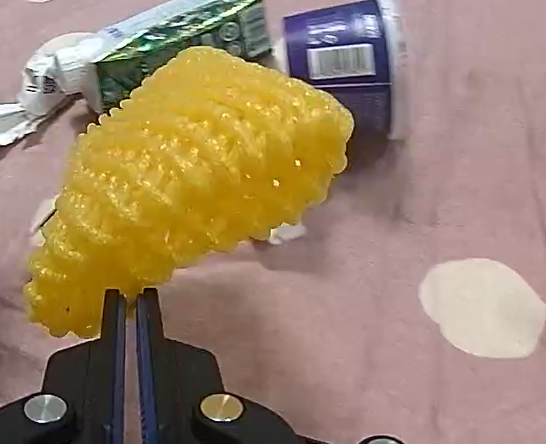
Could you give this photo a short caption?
Gripper beside a bumpy yellow object

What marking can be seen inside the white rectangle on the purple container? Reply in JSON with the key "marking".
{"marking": "barcode"}

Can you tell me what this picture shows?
A black two-fingered gripper is next to a bumpy yellow object, with a green wrapped package and a purple container behind it on a pinkish cloth with pale spots.

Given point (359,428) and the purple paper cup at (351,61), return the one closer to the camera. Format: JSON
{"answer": "point (359,428)"}

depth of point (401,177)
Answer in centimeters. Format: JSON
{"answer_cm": 30}

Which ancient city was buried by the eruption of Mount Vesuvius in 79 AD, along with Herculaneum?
Pompeii was buried by the eruption along with Herculaneum.

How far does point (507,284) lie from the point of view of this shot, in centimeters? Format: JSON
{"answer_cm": 25}

